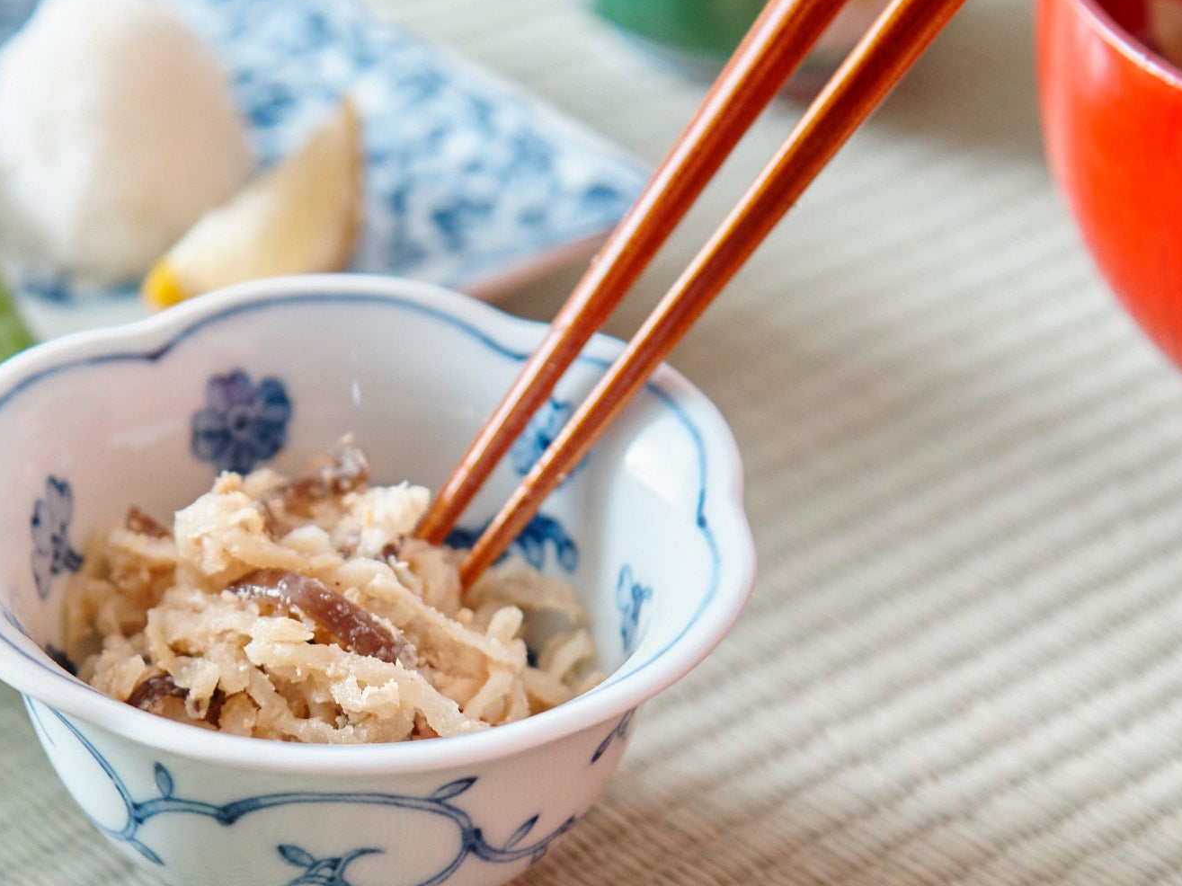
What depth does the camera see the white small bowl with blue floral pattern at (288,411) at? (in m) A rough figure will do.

0.35m.

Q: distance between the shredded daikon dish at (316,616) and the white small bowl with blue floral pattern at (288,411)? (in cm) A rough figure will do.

4cm.

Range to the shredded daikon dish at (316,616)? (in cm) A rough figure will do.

32cm.

